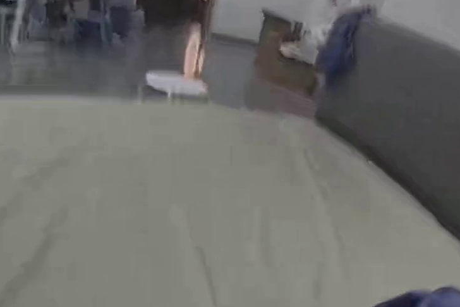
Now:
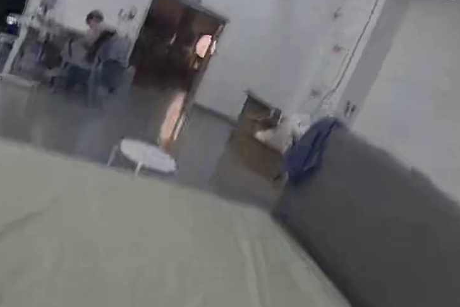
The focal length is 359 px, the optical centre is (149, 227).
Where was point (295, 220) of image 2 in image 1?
[341, 122]
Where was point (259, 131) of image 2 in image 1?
[283, 45]
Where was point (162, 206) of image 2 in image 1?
[202, 127]
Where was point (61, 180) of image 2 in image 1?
[92, 120]
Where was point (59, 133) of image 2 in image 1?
[82, 88]
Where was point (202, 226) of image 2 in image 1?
[248, 140]
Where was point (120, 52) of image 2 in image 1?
out of view
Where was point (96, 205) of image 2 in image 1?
[133, 137]
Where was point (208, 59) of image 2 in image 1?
out of view
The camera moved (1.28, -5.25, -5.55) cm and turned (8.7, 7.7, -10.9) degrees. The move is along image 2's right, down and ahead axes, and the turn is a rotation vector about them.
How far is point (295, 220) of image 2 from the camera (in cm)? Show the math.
In image 1: (341, 122)
Lens distortion: too large to triangulate
Depth by eye ≈ 147.9 cm
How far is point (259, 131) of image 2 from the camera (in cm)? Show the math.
In image 1: (283, 45)
Lens distortion: too large to triangulate
Depth by eye ≈ 480.6 cm
